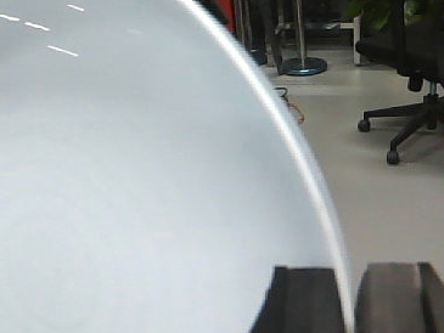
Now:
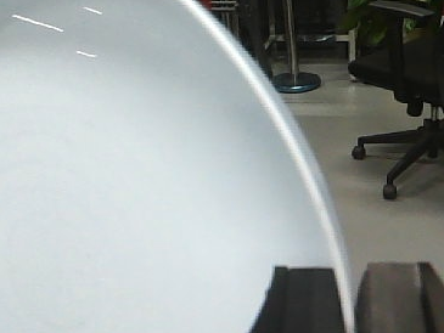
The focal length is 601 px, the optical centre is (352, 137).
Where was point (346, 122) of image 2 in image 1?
[351, 100]
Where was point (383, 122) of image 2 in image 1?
[386, 100]
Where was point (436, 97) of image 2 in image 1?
[434, 72]
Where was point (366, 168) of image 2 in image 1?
[371, 138]
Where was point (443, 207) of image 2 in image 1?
[441, 170]
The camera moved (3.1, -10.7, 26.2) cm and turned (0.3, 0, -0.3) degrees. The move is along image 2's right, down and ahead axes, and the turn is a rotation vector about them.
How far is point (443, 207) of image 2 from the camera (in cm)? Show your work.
In image 1: (441, 170)
Lens distortion: small
With the camera's turn undone = (441, 170) rotated by (-0.3, 0, 0.3) degrees = (441, 174)
Parallax in y = 174 - 207 = -33 px
Pixels from centre = 174 - 137 = 37 px
Depth = (focal length * move down - pixels from centre * move ahead) / parallax = (601 * (-10.7) - 37 * 26.2) / (-33) = (-6430.7 - 969.4) / (-33) = -7400.1 / (-33) = 224.2 cm
